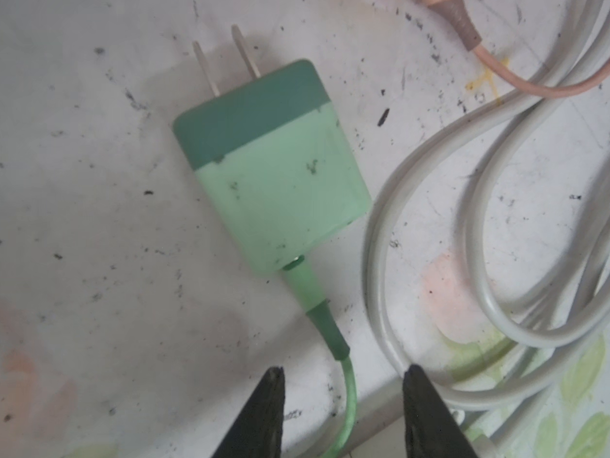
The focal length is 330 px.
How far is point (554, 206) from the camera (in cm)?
15.9
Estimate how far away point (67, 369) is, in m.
0.095
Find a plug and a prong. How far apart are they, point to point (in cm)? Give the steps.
Plug: at (265, 146), depth ≈ 8.9 cm
Prong: at (236, 31), depth ≈ 10.6 cm
Gap in the image plane ≈ 4.0 cm
Depth gap = 10.6 - 8.9 = 1.7 cm
Straight-line distance = √(gap in the image plane² + depth gap²) = √(4.0² + 1.7²) = 4.3 cm
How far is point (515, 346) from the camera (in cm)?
15.4
